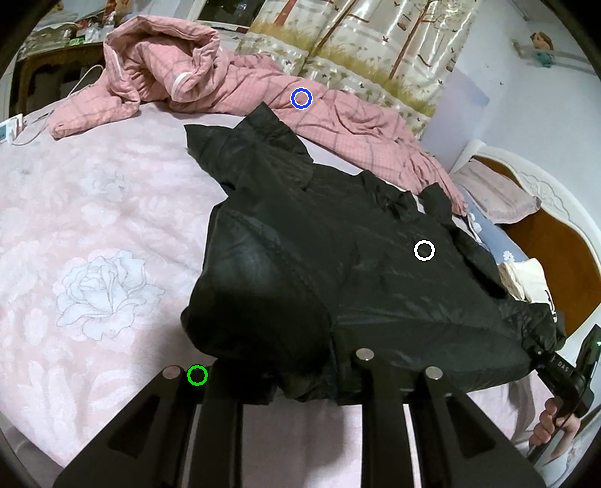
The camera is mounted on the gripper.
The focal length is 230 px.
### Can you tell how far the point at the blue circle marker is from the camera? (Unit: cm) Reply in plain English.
From where the picture was taken, the point at the blue circle marker is about 60.7 centimetres away.

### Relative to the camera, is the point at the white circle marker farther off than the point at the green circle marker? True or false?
True

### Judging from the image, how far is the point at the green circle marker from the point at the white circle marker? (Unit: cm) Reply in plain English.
distance from the point at the green circle marker to the point at the white circle marker is roughly 36.1 centimetres

